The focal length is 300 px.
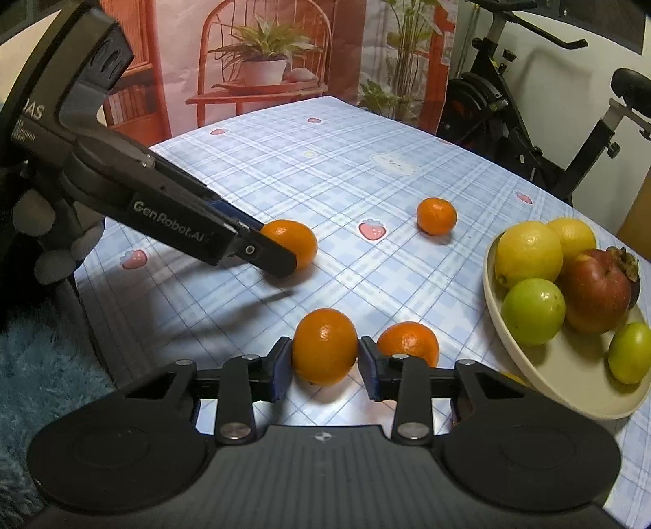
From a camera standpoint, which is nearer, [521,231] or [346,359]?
[346,359]

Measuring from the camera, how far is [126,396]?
0.197 ft

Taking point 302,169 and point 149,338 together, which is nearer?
point 149,338

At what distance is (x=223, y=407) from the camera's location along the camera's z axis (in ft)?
0.21

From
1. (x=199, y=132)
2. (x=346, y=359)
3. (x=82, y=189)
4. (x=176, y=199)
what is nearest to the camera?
(x=82, y=189)

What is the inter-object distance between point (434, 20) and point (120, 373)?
1.28 metres

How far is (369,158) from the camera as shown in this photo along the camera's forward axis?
370 mm

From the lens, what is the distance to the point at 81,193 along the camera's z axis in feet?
0.27

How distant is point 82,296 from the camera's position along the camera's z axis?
0.631 feet

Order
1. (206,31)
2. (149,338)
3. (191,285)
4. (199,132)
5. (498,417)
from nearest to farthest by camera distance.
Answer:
(498,417) → (149,338) → (191,285) → (199,132) → (206,31)

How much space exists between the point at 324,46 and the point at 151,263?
91.7cm

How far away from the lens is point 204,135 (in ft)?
1.38

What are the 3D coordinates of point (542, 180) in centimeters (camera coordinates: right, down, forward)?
(76.7, -31.4, 82.8)

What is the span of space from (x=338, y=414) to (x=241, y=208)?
20.6cm

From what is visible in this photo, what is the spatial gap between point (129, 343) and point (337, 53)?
1.01 m

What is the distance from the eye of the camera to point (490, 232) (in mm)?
274

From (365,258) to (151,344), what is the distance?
0.552 ft

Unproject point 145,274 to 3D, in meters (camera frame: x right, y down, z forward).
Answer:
(-0.141, 0.004, 0.213)

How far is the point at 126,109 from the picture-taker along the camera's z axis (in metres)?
0.70

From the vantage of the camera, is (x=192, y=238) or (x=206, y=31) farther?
(x=206, y=31)

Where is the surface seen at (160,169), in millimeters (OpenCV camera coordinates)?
(-102, -63, 164)

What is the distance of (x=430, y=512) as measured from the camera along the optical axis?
0.03m

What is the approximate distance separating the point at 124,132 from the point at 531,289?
1.06 metres
